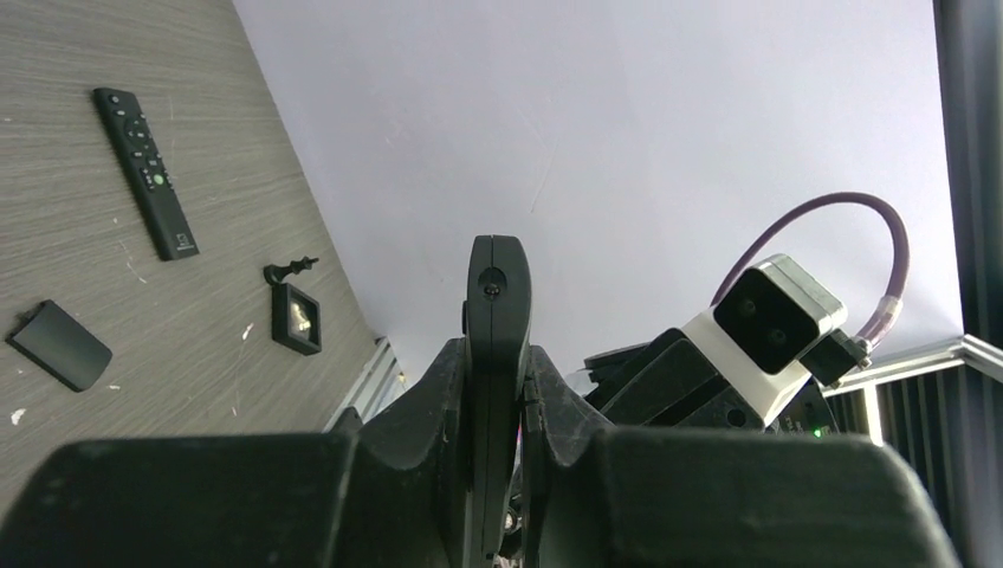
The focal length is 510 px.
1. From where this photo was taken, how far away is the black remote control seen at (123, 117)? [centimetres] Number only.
43.5
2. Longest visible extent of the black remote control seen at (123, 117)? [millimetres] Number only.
153
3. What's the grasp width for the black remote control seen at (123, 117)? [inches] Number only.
1.3
